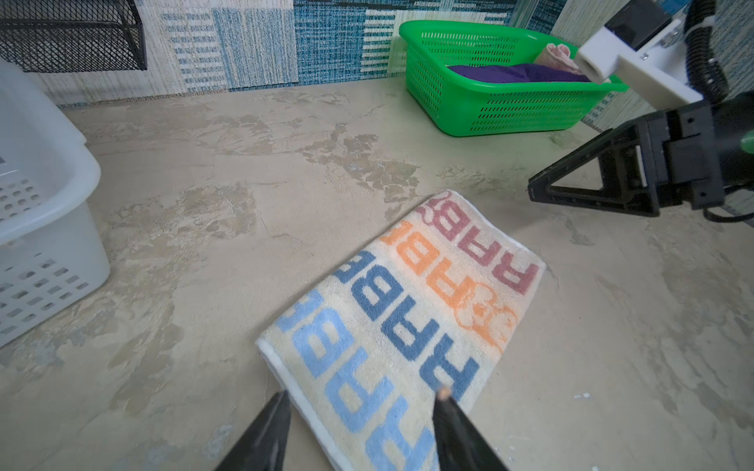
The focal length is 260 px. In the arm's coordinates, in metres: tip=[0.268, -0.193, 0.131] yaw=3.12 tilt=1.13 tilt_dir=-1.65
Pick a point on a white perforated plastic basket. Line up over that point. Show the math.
White perforated plastic basket: at (53, 259)
Going straight down, the gripper lands at: (340, 412)
Error right in the image ≈ -0.192 m
Error up in the image ≈ 0.075 m
Image right, in the arm's axes = (cos(yaw), sin(yaw)) = (cos(3.12), sin(3.12)) = (-1.000, 0.022)
Image up, in the arm's axes = (-sin(yaw), cos(yaw)) = (-0.022, -1.000)
Move = error right × image right + error up × image up = -0.192 × (-1.000, 0.022) + 0.075 × (-0.022, -1.000) = (0.190, -0.079) m
Target = tip + move = (0.268, -0.193) + (0.190, -0.079) = (0.458, -0.272) m
Distance to move = √(0.190² + (-0.079)²) = 0.206 m
Lined up before the move (within 0.02 m)? 0.206 ≥ 0.02, so no
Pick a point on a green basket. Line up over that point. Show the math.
Green basket: at (469, 106)
Going straight down, the gripper lands at: (340, 412)
Error right in the image ≈ 0.177 m
Error up in the image ≈ 0.353 m
Image right, in the arm's axes = (cos(yaw), sin(yaw)) = (cos(3.12), sin(3.12)) = (-1.000, 0.022)
Image up, in the arm's axes = (-sin(yaw), cos(yaw)) = (-0.022, -1.000)
Move = error right × image right + error up × image up = 0.177 × (-1.000, 0.022) + 0.353 × (-0.022, -1.000) = (-0.185, -0.349) m
Target = tip + move = (0.268, -0.193) + (-0.185, -0.349) = (0.083, -0.542) m
Distance to move = √((-0.185)² + (-0.349)²) = 0.395 m
Lined up before the move (within 0.02 m)? 0.395 ≥ 0.02, so no
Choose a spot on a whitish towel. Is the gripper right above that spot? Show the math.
Whitish towel: at (407, 322)
Going straight down, the gripper lands at: (340, 412)
Error right in the image ≈ 0.057 m
Error up in the image ≈ 0.063 m
Image right, in the arm's axes = (cos(yaw), sin(yaw)) = (cos(3.12), sin(3.12)) = (-1.000, 0.022)
Image up, in the arm's axes = (-sin(yaw), cos(yaw)) = (-0.022, -1.000)
Move = error right × image right + error up × image up = 0.057 × (-1.000, 0.022) + 0.063 × (-0.022, -1.000) = (-0.058, -0.062) m
Target = tip + move = (0.268, -0.193) + (-0.058, -0.062) = (0.210, -0.255) m
Distance to move = √((-0.058)² + (-0.062)²) = 0.085 m
Lined up (within 0.02 m)? 0.085 ≥ 0.02, so no
